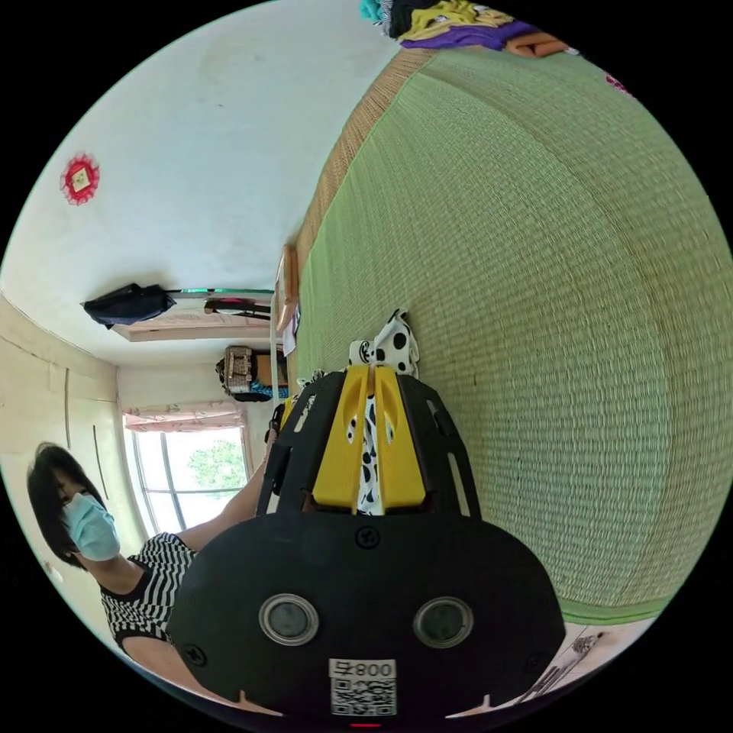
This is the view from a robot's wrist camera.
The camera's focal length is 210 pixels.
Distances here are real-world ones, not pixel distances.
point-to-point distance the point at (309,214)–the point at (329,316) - 580 mm
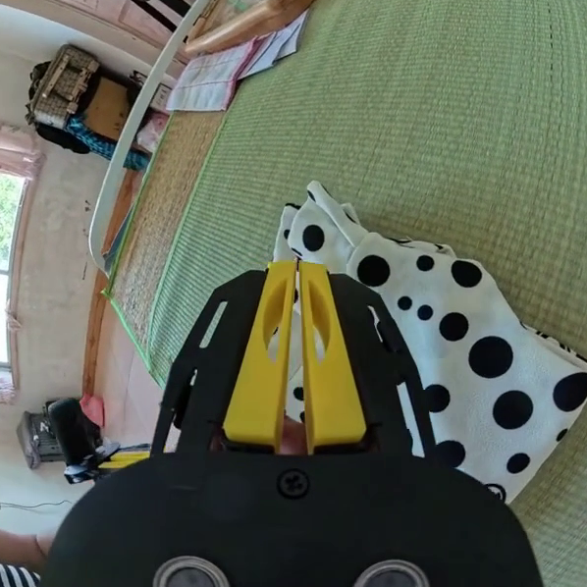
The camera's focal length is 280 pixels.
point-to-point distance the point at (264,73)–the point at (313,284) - 467 mm
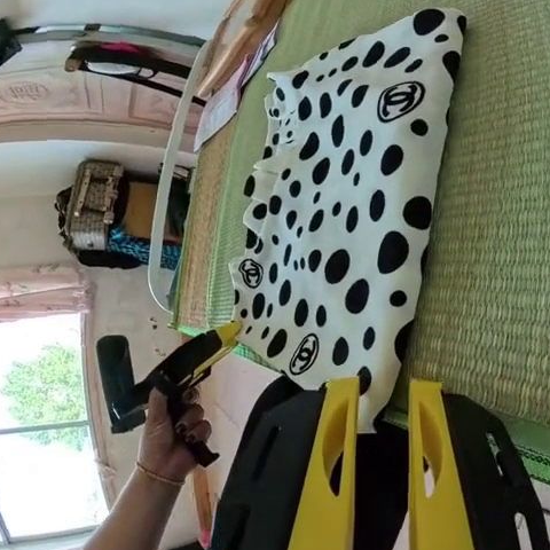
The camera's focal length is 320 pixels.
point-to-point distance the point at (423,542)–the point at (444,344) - 154 mm
